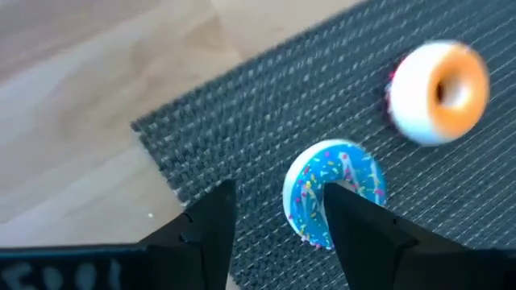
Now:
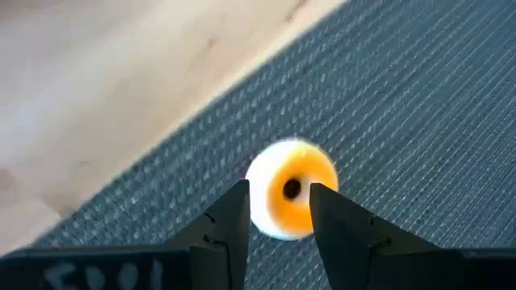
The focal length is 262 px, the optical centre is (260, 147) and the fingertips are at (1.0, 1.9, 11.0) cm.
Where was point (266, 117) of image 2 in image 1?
[430, 16]
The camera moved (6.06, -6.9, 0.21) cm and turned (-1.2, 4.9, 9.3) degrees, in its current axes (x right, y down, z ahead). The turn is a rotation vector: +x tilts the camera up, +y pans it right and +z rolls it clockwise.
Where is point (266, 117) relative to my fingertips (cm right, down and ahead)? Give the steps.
In image 1: (430, 16)
Lens distortion: small
Without the rotation = (430, 16) rotated by (1.2, -4.9, -9.3) degrees = (379, -8)
Disparity in y = -8 - 117 = -125 px
Pixels from centre = -8 - 147 = -155 px
Depth = (focal length * move down - pixels from centre * move ahead) / disparity = (262 * (-6.9) - (-155) * 0.21) / (-125) = (-1807.8 - (-32.55)) / (-125) = -1775.25 / (-125) = 14.2 cm
Right of the camera = (x - centre x) * depth / focal length = (266 - 260) * 14.2 / 262 = 0.3 cm
Down from the camera = (y - centre y) * depth / focal length = (117 - 147) * 14.2 / 262 = -1.6 cm
From the fingertips = (right, down, depth) - fingertips = (0.3, -1.6, 14.2) - (1.0, 1.9, 11.0) = (-0.7, -3.5, 3.2) cm
If I closed now, would that point be between the fingertips? no
